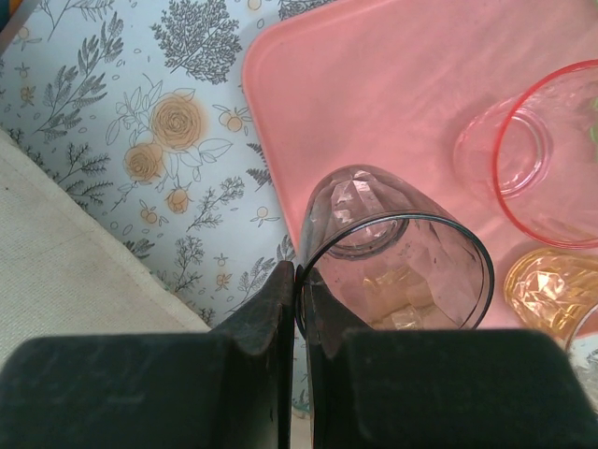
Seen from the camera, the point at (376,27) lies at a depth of 0.240 meters.
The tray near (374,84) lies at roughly 0.248 meters from the camera.
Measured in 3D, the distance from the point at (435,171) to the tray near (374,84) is 0.074 meters.
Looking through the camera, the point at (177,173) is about 0.275 meters away.
